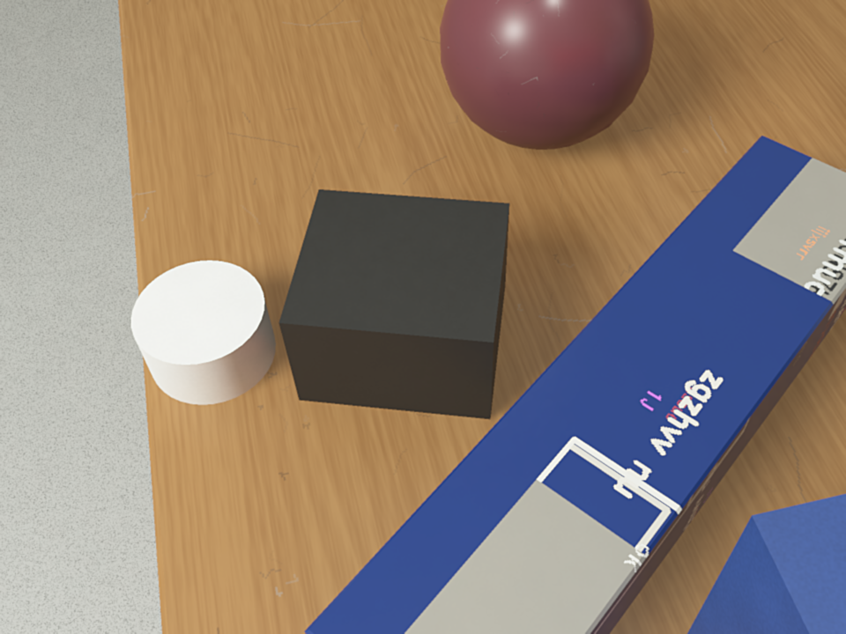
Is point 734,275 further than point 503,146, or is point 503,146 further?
point 503,146

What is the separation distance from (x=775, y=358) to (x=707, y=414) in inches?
1.03

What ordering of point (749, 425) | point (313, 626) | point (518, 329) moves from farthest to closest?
point (518, 329), point (749, 425), point (313, 626)

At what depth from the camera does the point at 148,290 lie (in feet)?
0.907

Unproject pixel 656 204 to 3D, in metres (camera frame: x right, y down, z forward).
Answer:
(0.081, -0.039, 0.320)

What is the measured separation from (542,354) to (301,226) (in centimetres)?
9.7

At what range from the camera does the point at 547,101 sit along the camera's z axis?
294 mm

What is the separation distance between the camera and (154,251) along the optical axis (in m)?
0.315

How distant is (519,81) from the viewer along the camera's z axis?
29.1 centimetres

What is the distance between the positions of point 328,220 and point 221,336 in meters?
0.045

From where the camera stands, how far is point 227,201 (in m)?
0.329

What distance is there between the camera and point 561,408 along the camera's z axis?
0.230m

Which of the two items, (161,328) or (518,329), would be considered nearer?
(161,328)

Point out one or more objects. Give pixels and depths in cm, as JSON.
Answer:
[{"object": "block", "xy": [398, 303], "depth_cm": 24.8}]

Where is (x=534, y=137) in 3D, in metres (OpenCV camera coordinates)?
(0.037, -0.060, 0.310)

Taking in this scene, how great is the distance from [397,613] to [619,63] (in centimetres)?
18.5

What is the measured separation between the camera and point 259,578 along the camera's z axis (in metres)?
0.241

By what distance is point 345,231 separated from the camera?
0.870ft
